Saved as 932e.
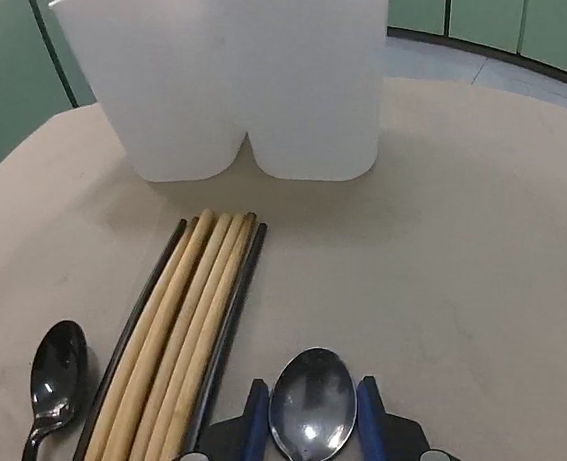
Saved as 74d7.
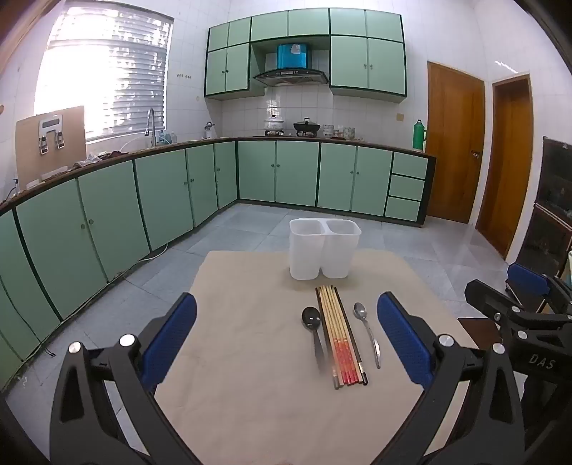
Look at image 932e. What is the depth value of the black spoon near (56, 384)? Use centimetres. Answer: Its depth is about 13 cm.
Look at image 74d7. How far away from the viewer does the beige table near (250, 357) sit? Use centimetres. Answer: About 31 cm from the camera.
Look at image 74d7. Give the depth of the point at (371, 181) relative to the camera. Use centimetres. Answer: That's 205 cm.
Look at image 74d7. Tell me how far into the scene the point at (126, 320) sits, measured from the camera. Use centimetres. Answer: Looks like 87 cm.
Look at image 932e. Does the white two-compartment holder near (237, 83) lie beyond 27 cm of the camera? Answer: No.
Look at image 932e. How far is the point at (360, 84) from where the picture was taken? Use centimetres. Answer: Looks like 16 cm.
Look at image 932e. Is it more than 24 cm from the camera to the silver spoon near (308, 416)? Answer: No.
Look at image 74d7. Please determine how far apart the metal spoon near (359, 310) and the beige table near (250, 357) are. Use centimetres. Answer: approx 23 cm
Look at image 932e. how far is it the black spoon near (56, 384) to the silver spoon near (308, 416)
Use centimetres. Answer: Around 11 cm, point to point.
